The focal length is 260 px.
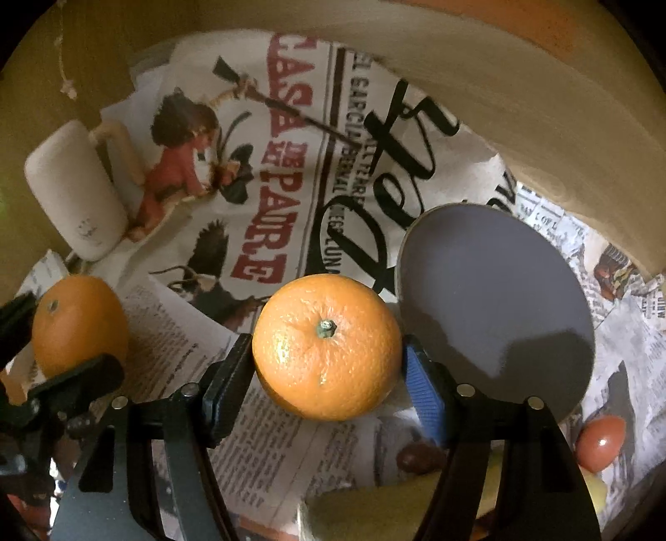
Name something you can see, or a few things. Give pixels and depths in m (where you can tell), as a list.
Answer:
- grey plate (500, 291): 0.166 m
- tomato (602, 443)

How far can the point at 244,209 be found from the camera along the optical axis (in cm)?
21.9

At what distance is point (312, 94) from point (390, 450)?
238mm

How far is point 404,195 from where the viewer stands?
0.220 metres

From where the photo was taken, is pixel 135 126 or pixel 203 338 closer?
pixel 203 338

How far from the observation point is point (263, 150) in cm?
19.8

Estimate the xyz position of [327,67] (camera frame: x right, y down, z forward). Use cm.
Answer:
(0.1, -14.9, 13.9)

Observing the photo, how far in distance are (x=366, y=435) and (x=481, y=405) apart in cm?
7.9

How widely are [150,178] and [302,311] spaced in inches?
10.13

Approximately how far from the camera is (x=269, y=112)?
0.582 feet

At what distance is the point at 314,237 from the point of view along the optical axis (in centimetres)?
19.7

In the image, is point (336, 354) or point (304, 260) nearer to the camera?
point (336, 354)

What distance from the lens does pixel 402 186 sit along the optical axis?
0.717 ft

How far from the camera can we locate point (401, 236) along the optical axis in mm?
203

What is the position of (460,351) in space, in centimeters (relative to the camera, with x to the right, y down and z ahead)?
(8.3, 4.7, 13.9)

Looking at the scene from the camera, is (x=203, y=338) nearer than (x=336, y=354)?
No

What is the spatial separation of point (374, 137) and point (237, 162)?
122mm

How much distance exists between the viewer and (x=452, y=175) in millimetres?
212
